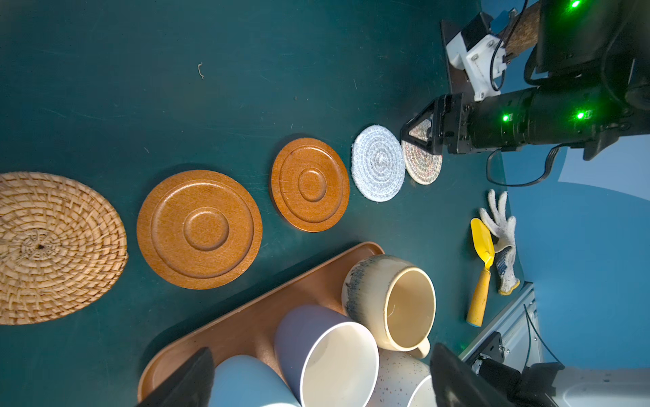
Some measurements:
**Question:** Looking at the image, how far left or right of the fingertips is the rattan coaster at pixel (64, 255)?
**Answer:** left: 20.2 centimeters

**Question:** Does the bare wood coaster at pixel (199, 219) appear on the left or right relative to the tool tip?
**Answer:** left

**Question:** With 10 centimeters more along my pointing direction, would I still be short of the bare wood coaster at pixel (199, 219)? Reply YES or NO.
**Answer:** YES

